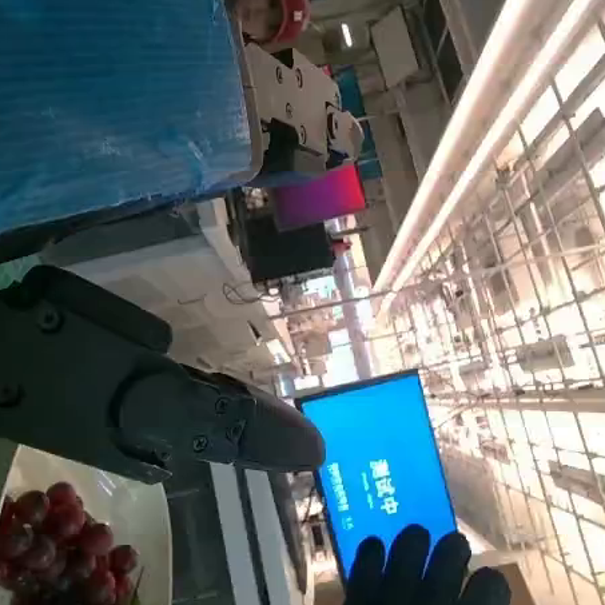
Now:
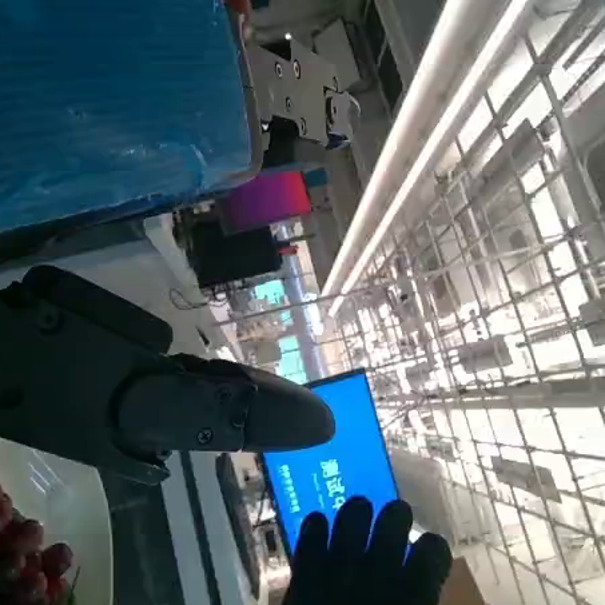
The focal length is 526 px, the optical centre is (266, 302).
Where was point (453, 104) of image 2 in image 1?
[517, 93]
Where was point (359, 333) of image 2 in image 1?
[412, 329]
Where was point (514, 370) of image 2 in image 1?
[576, 372]
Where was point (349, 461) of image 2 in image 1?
[399, 462]
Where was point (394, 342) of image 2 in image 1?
[448, 339]
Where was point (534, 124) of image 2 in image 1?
out of view
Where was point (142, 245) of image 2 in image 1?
[196, 240]
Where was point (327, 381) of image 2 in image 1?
[379, 380]
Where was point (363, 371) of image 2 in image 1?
[416, 370]
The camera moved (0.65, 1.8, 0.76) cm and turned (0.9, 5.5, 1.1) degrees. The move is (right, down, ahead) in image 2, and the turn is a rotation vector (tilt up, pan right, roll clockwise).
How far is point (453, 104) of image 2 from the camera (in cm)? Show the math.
In image 1: (517, 93)
Lens distortion: small
Without the rotation = (517, 93) rotated by (-0.9, -5.5, -1.1) degrees = (453, 106)
Shift in y = 106 - 104 = 2 px, too small to triangulate
Depth ~ 350.9 cm
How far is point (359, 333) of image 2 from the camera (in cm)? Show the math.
In image 1: (412, 329)
Lens distortion: small
Without the rotation = (412, 329) rotated by (-0.9, -5.5, -1.1) degrees = (360, 334)
Shift in x = 360 - 359 = 1 px, too small to triangulate
Depth ~ 543.3 cm
